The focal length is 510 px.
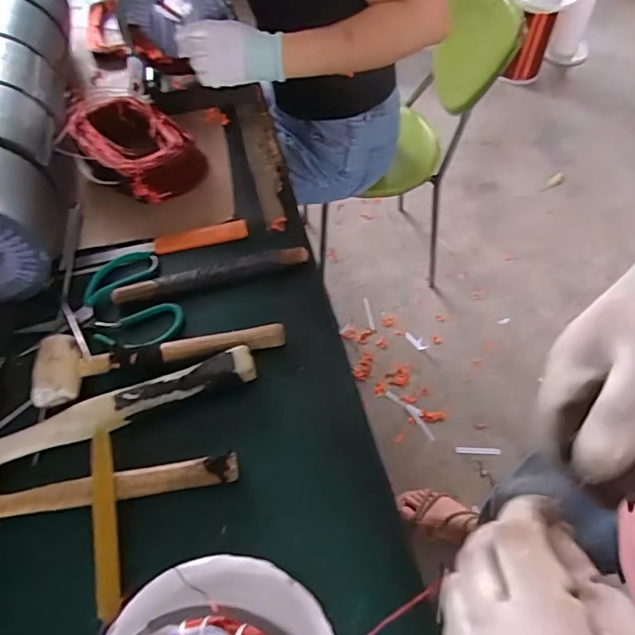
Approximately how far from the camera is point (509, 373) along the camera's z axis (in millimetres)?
1392

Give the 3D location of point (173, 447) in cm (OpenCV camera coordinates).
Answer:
(-14.2, 12.8, 50.2)

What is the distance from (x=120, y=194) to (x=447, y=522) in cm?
94.1

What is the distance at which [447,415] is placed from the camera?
4.409 ft

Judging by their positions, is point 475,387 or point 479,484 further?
point 475,387

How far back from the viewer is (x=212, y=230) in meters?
0.642

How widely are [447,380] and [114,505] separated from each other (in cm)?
107.8

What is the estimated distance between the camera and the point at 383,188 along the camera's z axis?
1.230m

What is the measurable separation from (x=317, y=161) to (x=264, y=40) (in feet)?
1.082

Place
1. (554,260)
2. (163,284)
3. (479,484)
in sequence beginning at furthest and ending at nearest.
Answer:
(554,260) > (479,484) > (163,284)

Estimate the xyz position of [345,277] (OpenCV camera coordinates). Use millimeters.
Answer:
(90, -131, 1666)

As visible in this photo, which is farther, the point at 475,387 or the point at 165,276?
the point at 475,387

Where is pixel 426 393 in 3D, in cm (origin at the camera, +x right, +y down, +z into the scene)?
(29.5, 20.5, 137.5)

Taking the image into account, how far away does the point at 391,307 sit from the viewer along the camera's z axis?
1.534 m

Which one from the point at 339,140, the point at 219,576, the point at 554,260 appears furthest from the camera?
the point at 554,260

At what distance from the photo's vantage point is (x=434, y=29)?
2.401 feet

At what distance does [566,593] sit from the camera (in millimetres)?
187

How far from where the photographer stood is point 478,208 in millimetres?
1795

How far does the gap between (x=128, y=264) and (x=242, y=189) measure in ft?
0.627

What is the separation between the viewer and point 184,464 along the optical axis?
0.486 meters

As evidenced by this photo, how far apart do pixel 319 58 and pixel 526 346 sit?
1011 millimetres

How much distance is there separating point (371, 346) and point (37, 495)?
1.074m

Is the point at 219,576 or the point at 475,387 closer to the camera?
the point at 219,576
